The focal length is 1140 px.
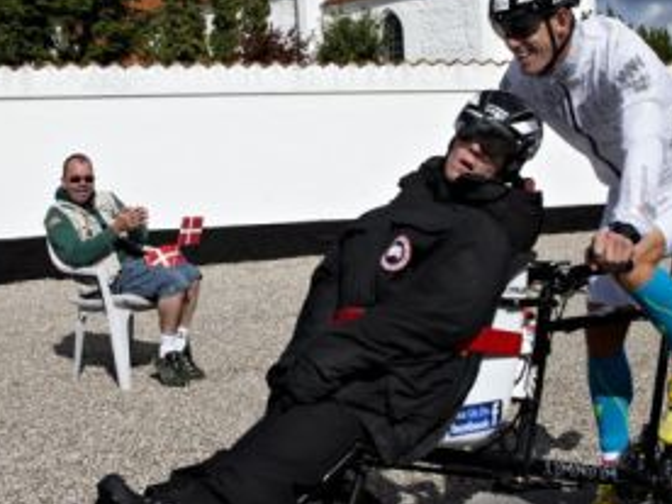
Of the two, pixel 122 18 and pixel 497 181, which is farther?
pixel 122 18

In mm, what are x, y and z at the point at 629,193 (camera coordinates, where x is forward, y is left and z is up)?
(3701, -940, 191)

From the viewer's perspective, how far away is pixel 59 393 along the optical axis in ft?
24.0

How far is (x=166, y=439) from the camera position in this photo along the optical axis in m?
6.06

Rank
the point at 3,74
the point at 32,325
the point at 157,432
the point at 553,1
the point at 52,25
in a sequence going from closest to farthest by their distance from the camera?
the point at 553,1, the point at 157,432, the point at 32,325, the point at 3,74, the point at 52,25

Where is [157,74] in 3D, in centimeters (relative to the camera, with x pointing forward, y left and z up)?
(1433, 229, 228)

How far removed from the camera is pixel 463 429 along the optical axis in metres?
3.38

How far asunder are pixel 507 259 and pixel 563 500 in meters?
1.93

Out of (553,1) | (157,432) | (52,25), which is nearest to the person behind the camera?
(553,1)

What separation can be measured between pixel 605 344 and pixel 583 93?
0.92 m

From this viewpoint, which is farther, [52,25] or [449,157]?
[52,25]

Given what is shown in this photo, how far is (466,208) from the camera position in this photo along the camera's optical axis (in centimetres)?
338

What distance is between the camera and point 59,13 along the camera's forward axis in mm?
27594

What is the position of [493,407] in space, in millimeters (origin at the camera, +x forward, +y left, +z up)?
(3431, -462, -457)

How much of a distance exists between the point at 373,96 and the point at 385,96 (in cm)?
20

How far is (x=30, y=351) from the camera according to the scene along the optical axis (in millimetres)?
8914

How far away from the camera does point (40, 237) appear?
539 inches

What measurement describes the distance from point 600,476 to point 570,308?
21.4ft

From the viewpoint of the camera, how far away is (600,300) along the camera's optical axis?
4209mm

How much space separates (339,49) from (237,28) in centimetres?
472

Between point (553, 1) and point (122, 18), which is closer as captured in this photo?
point (553, 1)

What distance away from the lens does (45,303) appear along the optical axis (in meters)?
11.7

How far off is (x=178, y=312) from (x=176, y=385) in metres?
0.47
